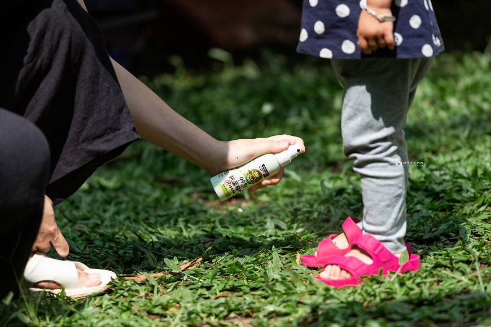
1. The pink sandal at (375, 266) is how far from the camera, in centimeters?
The depth of the pink sandal at (375, 266) is 104.0 cm.
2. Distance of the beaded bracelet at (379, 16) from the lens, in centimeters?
The camera is separated from the beaded bracelet at (379, 16) by 96.2 cm.
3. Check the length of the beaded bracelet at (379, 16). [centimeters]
From one end to the other, the beaded bracelet at (379, 16) is roughly 4.6 cm.
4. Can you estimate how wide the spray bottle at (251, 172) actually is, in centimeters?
The estimated width of the spray bottle at (251, 172) is 3.5 cm.
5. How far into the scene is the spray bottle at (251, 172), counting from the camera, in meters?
From the lens, the spray bottle at (251, 172) is about 1.155 m away.
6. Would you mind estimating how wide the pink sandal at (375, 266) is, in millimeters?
Width-wise, the pink sandal at (375, 266) comes in at 57 mm.
